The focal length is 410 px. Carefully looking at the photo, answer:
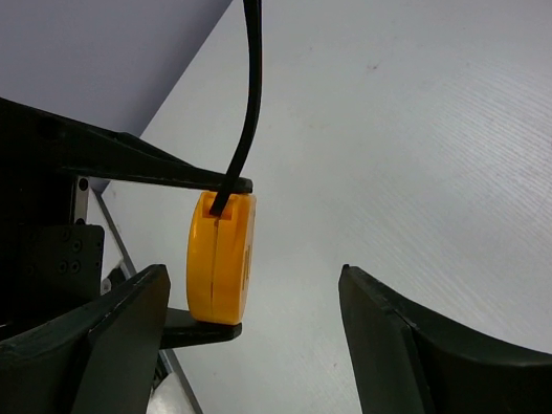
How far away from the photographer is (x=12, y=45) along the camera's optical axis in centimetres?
53.7

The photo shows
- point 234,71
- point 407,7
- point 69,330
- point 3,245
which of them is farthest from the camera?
point 234,71

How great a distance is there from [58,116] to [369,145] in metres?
0.335

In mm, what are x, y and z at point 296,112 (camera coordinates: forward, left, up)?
(494, -24, 111)

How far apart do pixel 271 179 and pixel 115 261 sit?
30.3 centimetres

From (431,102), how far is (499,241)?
145mm

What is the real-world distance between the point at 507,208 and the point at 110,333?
340mm

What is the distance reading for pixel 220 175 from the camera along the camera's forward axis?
0.552 feet

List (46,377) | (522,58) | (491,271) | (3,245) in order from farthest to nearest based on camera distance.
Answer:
(522,58), (491,271), (3,245), (46,377)

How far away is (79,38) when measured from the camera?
1.899 feet

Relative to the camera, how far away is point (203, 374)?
0.479 metres

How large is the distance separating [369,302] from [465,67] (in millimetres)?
354

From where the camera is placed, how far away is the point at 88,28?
1.896ft

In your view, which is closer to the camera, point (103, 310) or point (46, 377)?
point (46, 377)

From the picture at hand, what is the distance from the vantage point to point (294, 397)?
406 mm

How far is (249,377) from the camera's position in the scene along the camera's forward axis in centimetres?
44.2

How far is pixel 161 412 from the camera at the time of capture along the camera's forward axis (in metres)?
0.495

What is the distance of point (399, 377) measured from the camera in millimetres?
87

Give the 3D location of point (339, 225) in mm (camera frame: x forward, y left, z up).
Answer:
(425, -65, -19)

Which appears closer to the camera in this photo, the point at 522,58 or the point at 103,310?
the point at 103,310

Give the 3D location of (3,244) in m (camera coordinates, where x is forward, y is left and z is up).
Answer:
(0.152, 0.105, -0.014)

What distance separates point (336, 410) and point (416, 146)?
258 mm

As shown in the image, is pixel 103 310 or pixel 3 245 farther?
pixel 3 245
